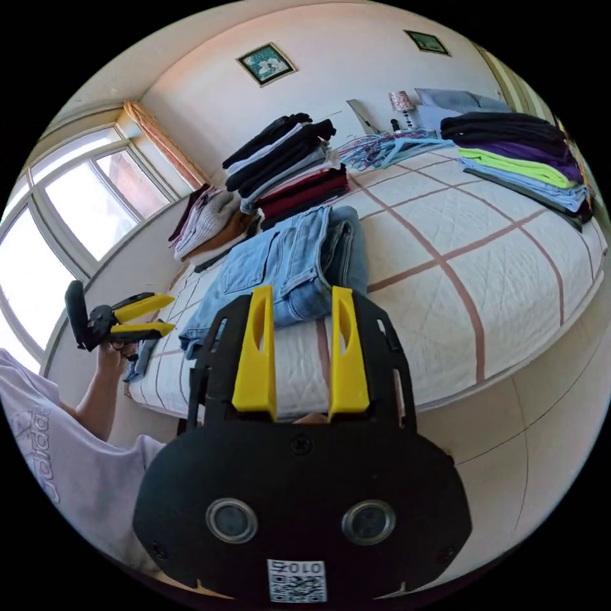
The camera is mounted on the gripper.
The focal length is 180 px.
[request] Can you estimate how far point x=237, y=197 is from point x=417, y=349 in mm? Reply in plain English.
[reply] The Euclidean distance from point x=417, y=349 to point x=237, y=197 measures 940 mm.
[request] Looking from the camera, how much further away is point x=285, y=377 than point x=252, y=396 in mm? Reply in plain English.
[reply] Relative to the camera, point x=285, y=377 is deeper than point x=252, y=396 by 192 mm.
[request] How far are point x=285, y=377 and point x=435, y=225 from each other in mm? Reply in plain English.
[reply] From point x=285, y=377 to point x=435, y=225 it is 364 mm.
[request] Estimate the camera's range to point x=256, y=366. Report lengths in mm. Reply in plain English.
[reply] Point x=256, y=366 lies at roughly 71 mm from the camera.
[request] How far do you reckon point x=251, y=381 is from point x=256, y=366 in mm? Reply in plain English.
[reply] Point x=251, y=381 and point x=256, y=366 sit about 7 mm from each other.
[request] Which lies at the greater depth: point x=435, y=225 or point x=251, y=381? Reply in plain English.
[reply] Between point x=435, y=225 and point x=251, y=381, the object deeper in the scene is point x=435, y=225.
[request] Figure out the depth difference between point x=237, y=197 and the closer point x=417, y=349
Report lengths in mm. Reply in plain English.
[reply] Point x=237, y=197 is farther from the camera than point x=417, y=349 by 549 mm.
